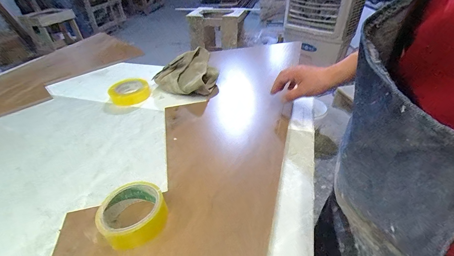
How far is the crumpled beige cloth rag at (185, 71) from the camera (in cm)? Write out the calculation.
Opposite edges: (153, 76), (218, 76)
True span ≈ 20.5 cm
Apparent span = 218 - 153 = 65 px
Focal length ≈ 230 px
Distance from the camera = focal length * true span / apparent span = 230 * 20.5 / 65 = 72.5 cm
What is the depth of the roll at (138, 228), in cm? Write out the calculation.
Opposite edges: (94, 216), (167, 216)
True span ≈ 11.5 cm
Apparent span = 167 - 94 = 73 px
Distance from the camera = focal length * true span / apparent span = 230 * 11.5 / 73 = 36.2 cm
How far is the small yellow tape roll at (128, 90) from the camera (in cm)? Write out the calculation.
Opposite edges: (110, 98), (149, 86)
True span ≈ 13.0 cm
Apparent span = sqrt((149 - 110)^2 + (98 - 86)^2) = 41 px
Distance from the camera = focal length * true span / apparent span = 230 * 13.0 / 41 = 72.9 cm
